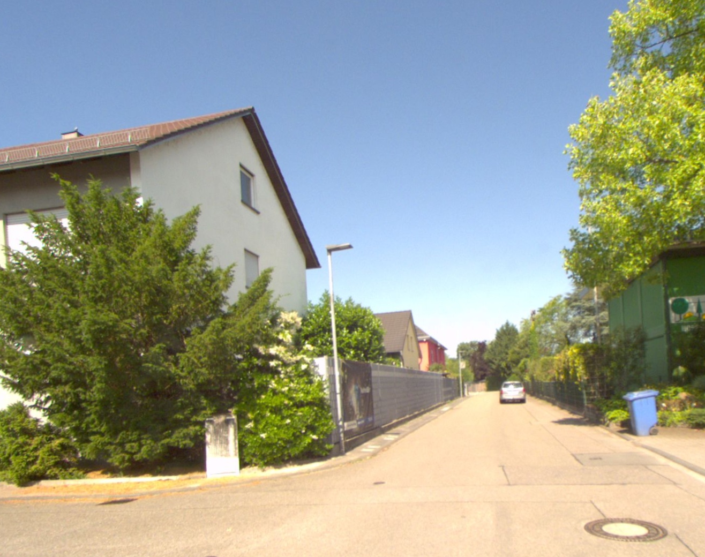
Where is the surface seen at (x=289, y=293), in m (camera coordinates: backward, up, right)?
(-19.91, -0.70, -2.34)

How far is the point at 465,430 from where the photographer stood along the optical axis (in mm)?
13525

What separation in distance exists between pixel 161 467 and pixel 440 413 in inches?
578

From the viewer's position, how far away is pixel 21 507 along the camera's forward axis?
8764 mm

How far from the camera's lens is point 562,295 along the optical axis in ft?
241

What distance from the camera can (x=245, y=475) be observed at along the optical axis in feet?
31.2

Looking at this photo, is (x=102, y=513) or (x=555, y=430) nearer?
(x=102, y=513)

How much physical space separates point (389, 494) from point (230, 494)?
3.03 m

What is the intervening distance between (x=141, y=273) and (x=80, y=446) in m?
3.95

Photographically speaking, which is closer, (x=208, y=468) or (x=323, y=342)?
(x=208, y=468)

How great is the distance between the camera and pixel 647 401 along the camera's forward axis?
417 inches

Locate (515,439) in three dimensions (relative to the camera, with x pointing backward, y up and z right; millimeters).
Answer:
(-10861, -3794, 3937)

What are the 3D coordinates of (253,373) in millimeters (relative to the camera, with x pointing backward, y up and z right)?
(-10365, -1994, -2019)

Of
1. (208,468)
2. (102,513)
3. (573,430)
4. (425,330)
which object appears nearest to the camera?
(102,513)

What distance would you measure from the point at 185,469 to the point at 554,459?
7.54m

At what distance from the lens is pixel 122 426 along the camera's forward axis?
9.85 m

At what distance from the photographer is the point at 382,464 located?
997cm

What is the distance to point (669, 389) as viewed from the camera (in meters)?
12.7

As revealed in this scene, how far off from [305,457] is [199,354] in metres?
3.42

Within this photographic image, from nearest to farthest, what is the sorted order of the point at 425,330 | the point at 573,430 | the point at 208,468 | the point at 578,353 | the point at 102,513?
the point at 102,513 < the point at 208,468 < the point at 573,430 < the point at 578,353 < the point at 425,330

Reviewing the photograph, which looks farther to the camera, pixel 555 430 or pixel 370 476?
pixel 555 430

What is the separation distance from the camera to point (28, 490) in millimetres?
10067

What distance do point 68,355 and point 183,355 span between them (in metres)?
2.17
